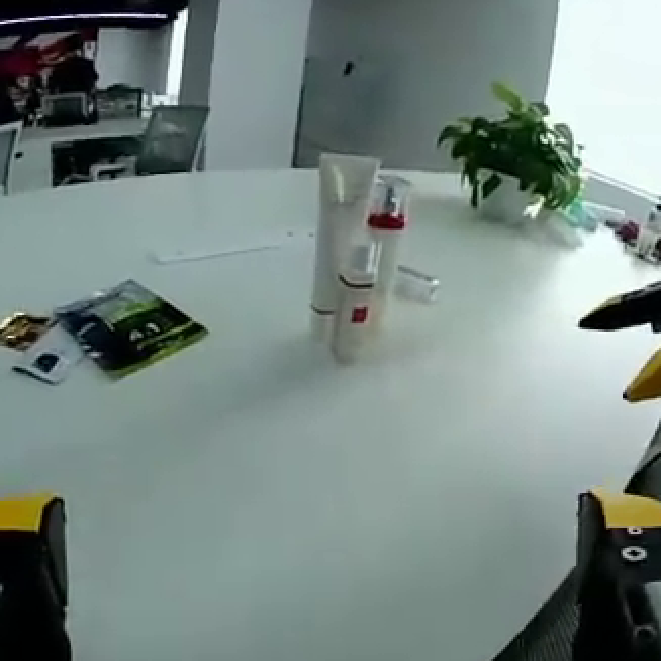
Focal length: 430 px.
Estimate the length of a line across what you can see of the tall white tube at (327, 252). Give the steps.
Actual span ≈ 16.6 cm
Endpoints: (311, 321), (351, 156)
Span in pixels = √((351 - 311)² + (321 - 156)²) = 170 px
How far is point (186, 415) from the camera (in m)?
0.317
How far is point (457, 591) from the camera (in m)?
0.206
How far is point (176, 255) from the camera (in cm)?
58.8
